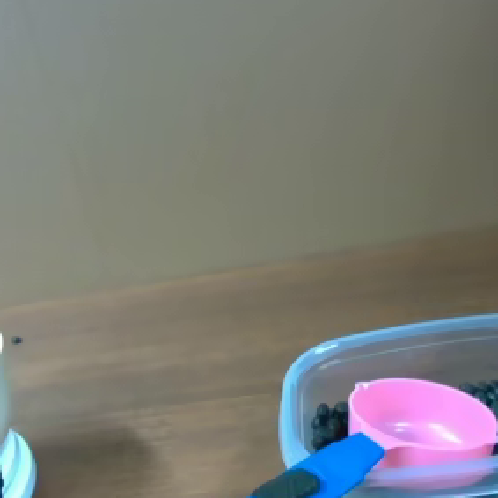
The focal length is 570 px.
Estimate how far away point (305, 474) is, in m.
0.226
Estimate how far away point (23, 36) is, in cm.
52.9
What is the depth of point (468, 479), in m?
0.234
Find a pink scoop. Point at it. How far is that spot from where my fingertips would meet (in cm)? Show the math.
Where the fingertips would meet: pixel (278, 483), depth ≈ 9.5 cm
Pink scoop: pixel (432, 424), depth ≈ 30.1 cm
Ahead = object depth − fingertip depth = 30.1 − 9.5 = 20.6 cm
Right of the fingertips ≈ 8.1 cm
Down from the fingertips ≈ 4.5 cm
Total distance = √(ahead² + right² + down²) = √(20.6² + 8.1² + 4.5²) = 22.6 cm
